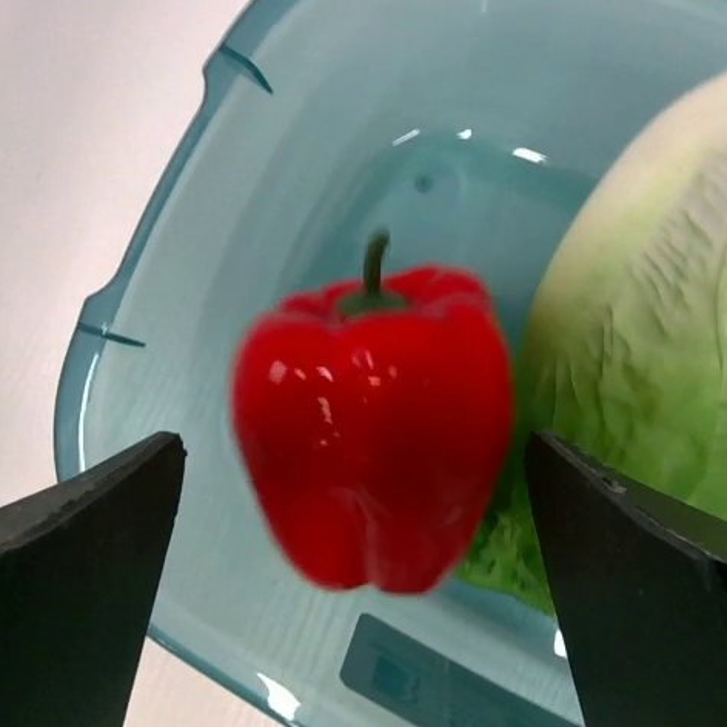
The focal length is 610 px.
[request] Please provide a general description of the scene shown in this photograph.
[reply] A glossy red bell pepper with a green stem is positioned over a translucent teal bin, beside a pale green leafy vegetable resembling a cabbage. The bin rests on a light-coloured surface, and two dark gripper fingers extend into view from the lower left and lower right.
[request] How far should I advance the hand so its fingertips are level with the translucent teal bin at pixel (176, 311)?
[reply] 6.6 centimetres
[request] Should the hand be moved left or right to match up with the translucent teal bin at pixel (176, 311)?
[reply] Left
[request] the depth at the small red plastic pepper at pixel (371, 427)?
[reply] 12.9 centimetres
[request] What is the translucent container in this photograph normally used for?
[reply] It is normally used for holding or storing items.
